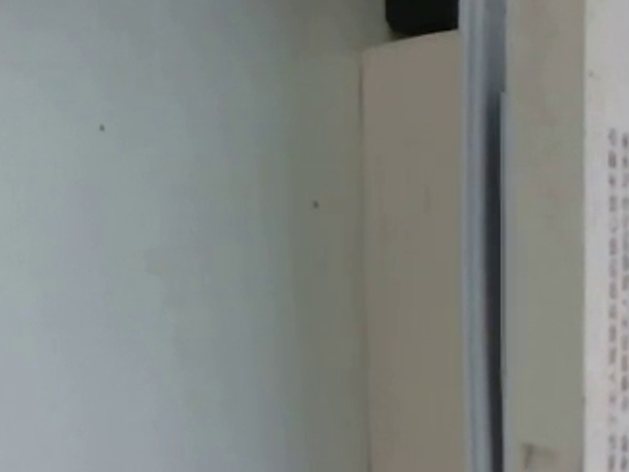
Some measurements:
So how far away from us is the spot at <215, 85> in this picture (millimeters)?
Approximately 245mm
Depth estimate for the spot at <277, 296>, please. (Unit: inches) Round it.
Approximately 10in
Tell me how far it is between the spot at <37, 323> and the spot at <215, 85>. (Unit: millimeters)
Approximately 68mm
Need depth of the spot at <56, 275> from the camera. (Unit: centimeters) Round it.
Approximately 21cm
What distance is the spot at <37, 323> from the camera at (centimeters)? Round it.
Approximately 21cm
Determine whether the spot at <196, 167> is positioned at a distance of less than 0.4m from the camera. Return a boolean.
True
